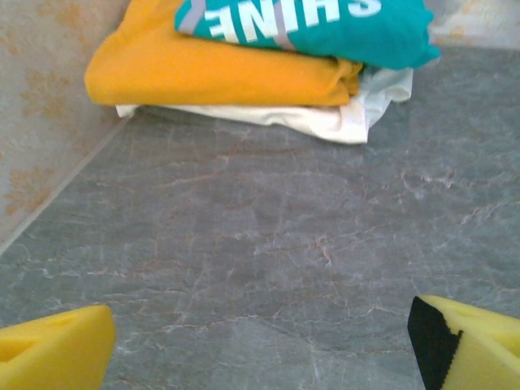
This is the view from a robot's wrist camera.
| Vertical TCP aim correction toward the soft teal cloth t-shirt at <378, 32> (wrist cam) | Up. |
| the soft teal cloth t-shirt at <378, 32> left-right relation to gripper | Right. |
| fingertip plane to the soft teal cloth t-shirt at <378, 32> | 8 inches. |
